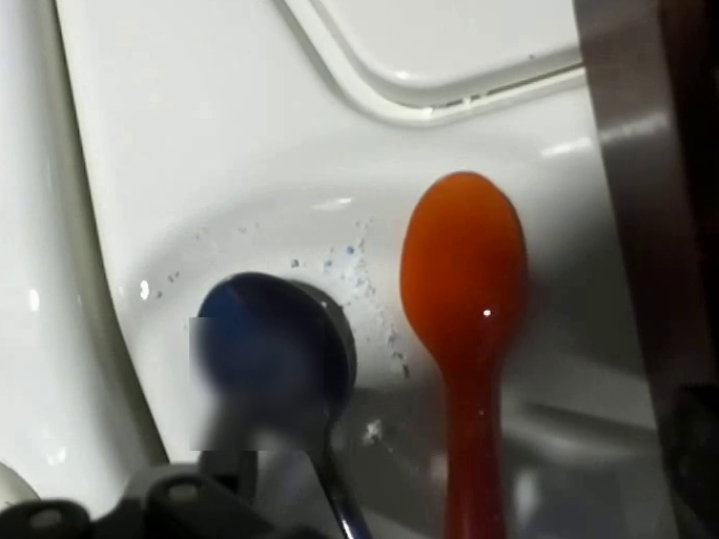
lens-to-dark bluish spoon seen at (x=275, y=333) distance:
19.5 cm.
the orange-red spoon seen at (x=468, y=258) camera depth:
19.6 cm.
